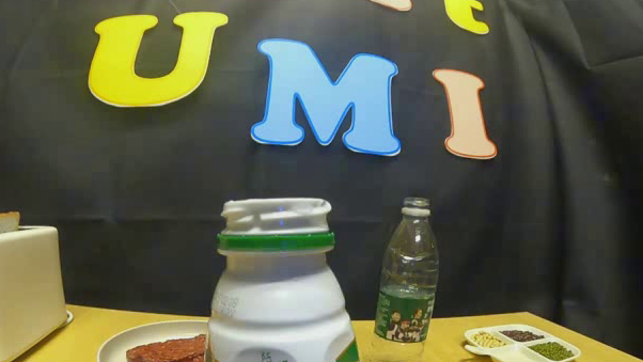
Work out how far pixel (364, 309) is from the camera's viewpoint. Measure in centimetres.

71 centimetres

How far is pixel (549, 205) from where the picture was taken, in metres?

0.80 metres

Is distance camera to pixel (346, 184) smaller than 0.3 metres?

No

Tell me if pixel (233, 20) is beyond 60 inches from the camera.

No

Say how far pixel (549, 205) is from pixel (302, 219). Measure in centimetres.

93 centimetres

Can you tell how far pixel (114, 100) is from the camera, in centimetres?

64 centimetres

